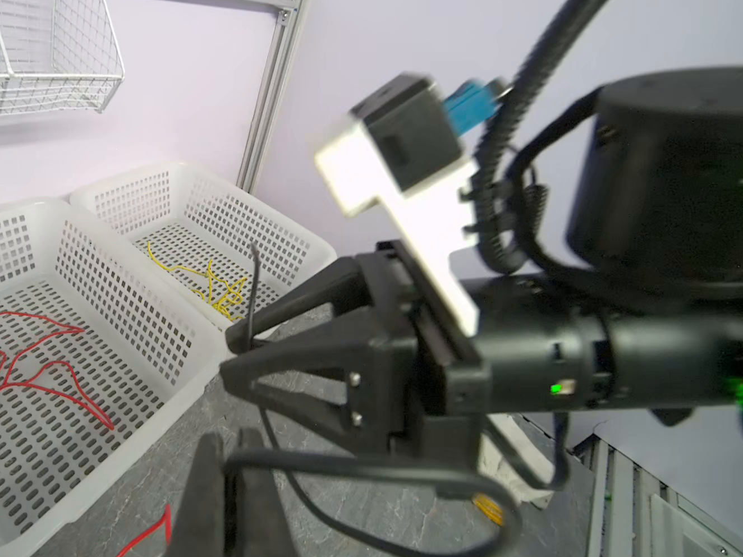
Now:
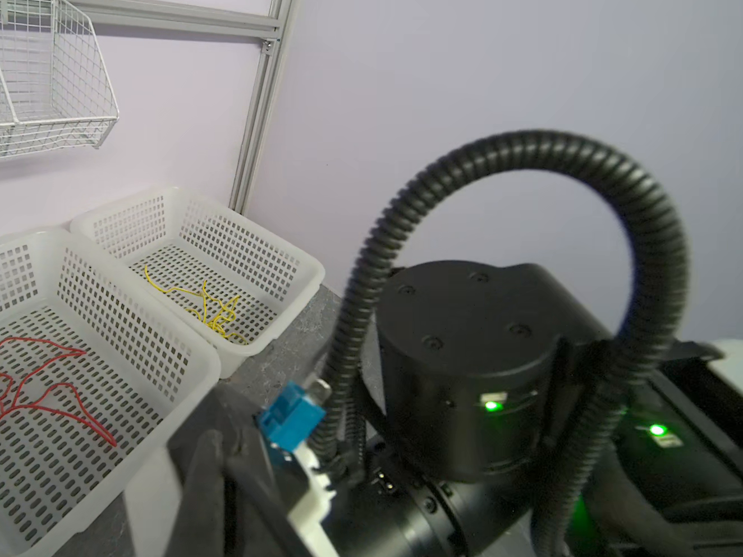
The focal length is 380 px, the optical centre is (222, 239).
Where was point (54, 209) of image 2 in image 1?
[54, 180]
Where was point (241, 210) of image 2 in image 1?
[249, 190]
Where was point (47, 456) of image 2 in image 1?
[40, 437]
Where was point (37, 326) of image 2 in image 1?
[34, 301]
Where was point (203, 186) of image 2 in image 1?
[210, 164]
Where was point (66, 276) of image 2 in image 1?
[65, 250]
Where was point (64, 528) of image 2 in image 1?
[57, 514]
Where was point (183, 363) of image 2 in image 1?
[186, 345]
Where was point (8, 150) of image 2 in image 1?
[2, 107]
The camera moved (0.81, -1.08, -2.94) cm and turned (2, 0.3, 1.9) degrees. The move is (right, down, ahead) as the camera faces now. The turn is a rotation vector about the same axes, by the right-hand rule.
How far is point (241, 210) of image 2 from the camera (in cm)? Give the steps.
In image 1: (249, 190)
Lens distortion: small
Corrected for the turn = (249, 190) rotated by (-2, -0.3, -1.9) degrees = (245, 203)
Parallax in y = 203 − 210 = -7 px, too small to triangulate
Estimated depth ≈ 93.5 cm
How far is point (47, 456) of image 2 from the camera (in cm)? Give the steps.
In image 1: (40, 437)
Lens distortion: small, but non-square pixels can throw off triangulation
Estimated depth ≈ 40.6 cm
